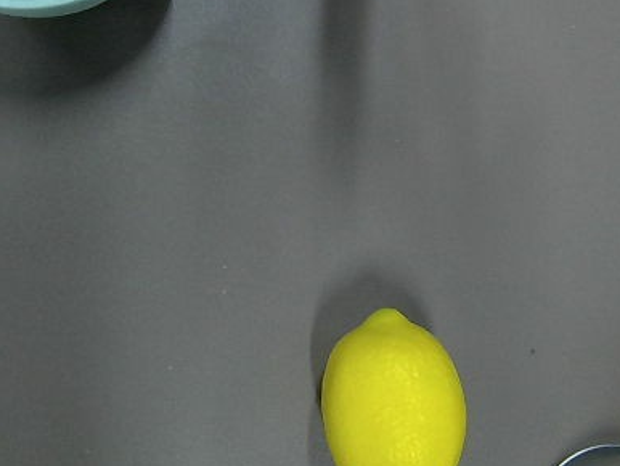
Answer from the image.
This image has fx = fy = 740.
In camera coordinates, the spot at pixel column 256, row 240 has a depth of 14.6 in.
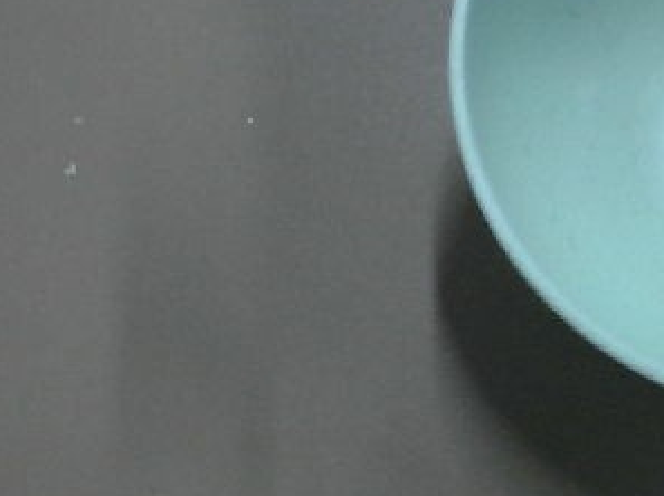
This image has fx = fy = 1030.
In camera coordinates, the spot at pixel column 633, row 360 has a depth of 7.1 in.
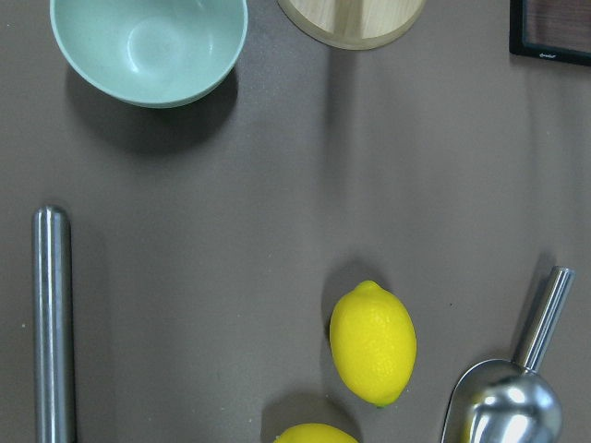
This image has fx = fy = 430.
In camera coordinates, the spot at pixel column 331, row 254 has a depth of 14.3 in.
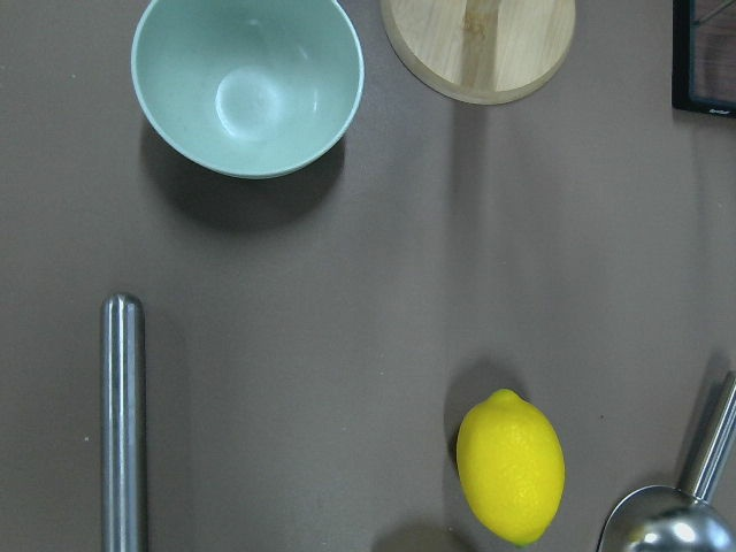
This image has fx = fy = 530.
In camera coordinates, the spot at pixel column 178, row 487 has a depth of 13.2 in.
